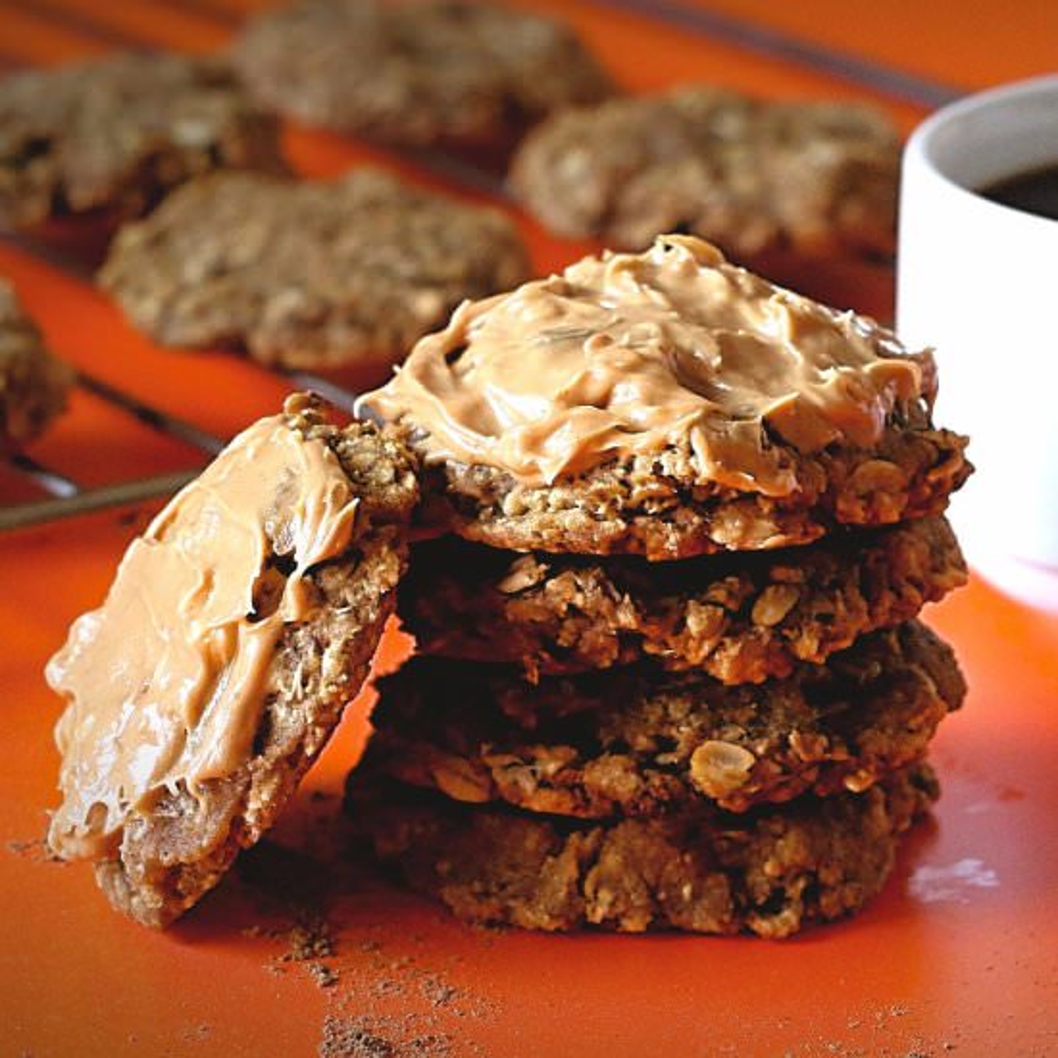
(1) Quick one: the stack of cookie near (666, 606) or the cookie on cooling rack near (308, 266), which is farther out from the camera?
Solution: the cookie on cooling rack
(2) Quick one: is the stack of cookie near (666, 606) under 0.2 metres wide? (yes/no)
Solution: yes
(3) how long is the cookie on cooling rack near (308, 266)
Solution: 0.077 metres
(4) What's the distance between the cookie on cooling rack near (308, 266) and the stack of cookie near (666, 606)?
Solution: 0.212 metres
